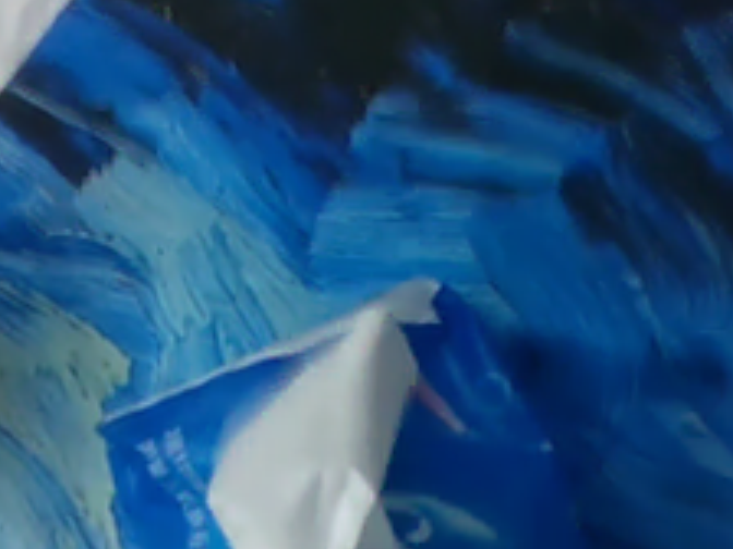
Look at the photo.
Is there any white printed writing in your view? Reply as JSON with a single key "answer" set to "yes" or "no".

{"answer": "yes"}

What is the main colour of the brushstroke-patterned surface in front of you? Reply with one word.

Blue

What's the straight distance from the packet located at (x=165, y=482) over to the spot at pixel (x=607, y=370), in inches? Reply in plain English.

The estimated distance from the spot at pixel (x=607, y=370) to the packet located at (x=165, y=482) is 4.7 inches.

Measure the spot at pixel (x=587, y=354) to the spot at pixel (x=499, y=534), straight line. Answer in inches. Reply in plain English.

Going straight from the spot at pixel (x=587, y=354) to the spot at pixel (x=499, y=534) covers 2.6 inches.

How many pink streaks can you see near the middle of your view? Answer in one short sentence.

There is one pink streak.

